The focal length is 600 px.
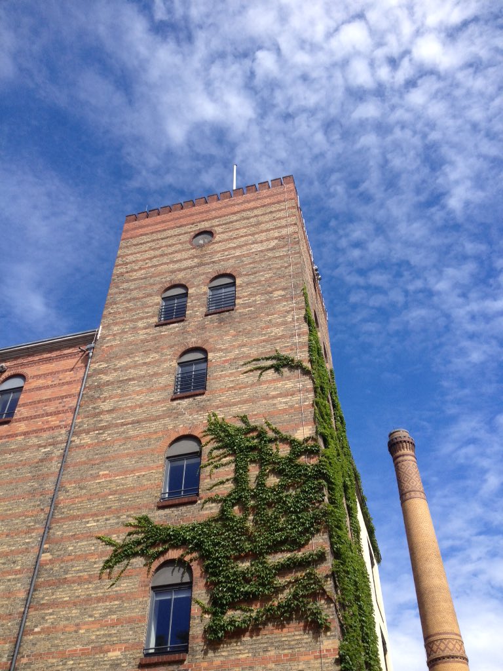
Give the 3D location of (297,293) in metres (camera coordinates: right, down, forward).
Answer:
(1.41, -1.30, 18.52)

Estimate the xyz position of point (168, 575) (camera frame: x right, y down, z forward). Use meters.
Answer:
(-1.82, 5.28, 13.19)

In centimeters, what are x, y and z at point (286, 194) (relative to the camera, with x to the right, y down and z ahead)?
(130, -526, 2233)

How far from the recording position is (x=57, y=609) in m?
13.2

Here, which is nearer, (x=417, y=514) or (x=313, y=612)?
(x=313, y=612)

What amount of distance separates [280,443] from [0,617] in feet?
24.6

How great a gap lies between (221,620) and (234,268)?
11394 millimetres

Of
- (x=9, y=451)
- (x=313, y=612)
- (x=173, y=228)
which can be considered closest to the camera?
(x=313, y=612)

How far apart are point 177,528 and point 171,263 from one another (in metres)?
10.6

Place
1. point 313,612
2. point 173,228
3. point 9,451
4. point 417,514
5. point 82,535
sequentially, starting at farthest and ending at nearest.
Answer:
point 417,514 → point 173,228 → point 9,451 → point 82,535 → point 313,612

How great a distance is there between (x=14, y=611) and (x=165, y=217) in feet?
48.7

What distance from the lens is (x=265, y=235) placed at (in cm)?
2102

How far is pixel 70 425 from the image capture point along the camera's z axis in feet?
56.8

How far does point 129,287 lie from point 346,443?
9.19 meters

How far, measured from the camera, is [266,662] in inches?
447

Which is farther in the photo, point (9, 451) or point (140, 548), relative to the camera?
point (9, 451)

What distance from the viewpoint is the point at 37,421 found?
17922 mm

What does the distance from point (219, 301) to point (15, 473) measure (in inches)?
312

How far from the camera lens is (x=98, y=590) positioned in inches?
522

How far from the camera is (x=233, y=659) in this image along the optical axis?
1155cm

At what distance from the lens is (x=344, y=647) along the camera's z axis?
11.2 m

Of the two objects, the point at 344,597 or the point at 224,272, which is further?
the point at 224,272

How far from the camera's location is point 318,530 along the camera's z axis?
12.9 meters
